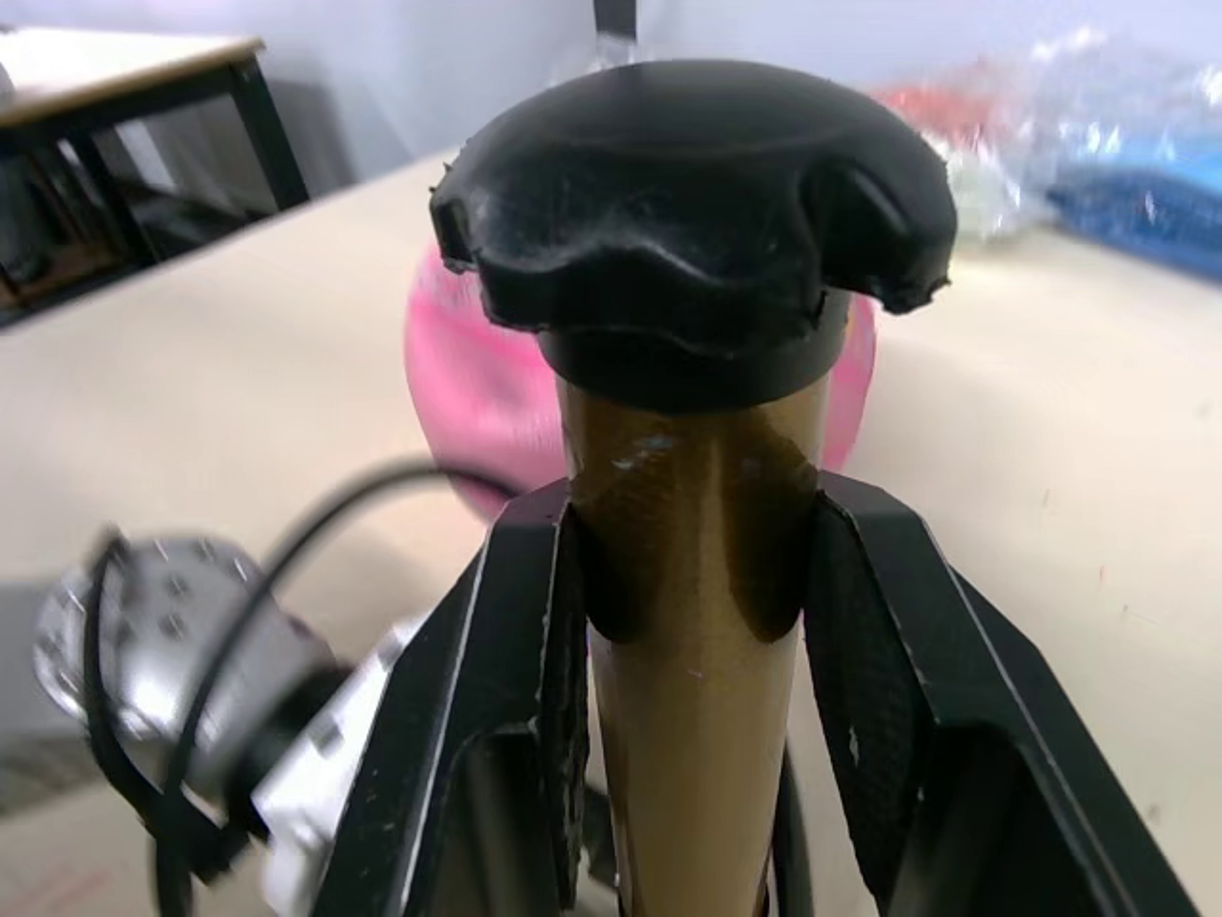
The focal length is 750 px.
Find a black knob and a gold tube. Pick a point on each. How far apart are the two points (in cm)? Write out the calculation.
Black knob: pixel (676, 218), depth ≈ 5.8 cm
Gold tube: pixel (694, 505), depth ≈ 7.5 cm
Gap in the image plane ≈ 2.4 cm
Depth gap = 7.5 − 5.8 = 1.7 cm
Distance = √(gap in the image plane² + depth gap²) = √(2.4² + 1.7²) = 2.9 cm
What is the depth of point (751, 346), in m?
0.062
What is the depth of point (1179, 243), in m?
0.448
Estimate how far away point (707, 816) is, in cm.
11.1
